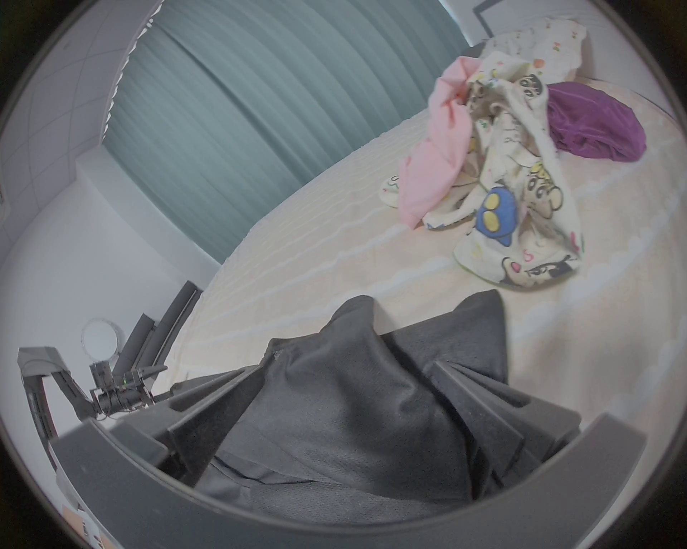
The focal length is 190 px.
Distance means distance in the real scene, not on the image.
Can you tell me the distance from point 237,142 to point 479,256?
1.831 m

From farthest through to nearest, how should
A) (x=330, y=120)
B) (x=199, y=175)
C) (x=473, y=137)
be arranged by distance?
(x=199, y=175) > (x=330, y=120) > (x=473, y=137)

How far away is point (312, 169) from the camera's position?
1369 mm

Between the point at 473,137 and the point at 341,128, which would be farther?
the point at 341,128

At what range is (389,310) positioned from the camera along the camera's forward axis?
154 millimetres

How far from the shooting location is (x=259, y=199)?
1605 mm

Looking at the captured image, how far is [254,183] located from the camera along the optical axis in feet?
4.868

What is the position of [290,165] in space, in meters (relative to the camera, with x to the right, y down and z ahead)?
(-0.435, -0.888, 1.350)

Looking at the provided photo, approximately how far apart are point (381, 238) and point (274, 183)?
5.241 ft

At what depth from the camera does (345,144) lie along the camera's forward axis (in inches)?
47.65

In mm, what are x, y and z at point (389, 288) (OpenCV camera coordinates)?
(43, 13, 169)

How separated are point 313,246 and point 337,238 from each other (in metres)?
0.059

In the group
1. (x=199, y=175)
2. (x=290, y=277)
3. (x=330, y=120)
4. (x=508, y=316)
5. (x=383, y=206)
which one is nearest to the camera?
(x=508, y=316)

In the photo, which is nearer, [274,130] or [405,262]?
[405,262]

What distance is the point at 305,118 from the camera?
1086 millimetres

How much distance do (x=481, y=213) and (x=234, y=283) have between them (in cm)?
64.8

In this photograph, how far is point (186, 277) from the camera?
1.856m

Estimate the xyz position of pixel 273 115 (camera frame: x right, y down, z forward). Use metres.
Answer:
(-0.520, -1.182, 1.069)

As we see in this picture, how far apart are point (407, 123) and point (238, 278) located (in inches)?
37.40

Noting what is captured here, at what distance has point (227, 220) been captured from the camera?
1796mm

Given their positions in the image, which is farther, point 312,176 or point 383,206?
point 312,176

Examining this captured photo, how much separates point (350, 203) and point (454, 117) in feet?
0.866

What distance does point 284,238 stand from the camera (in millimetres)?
506
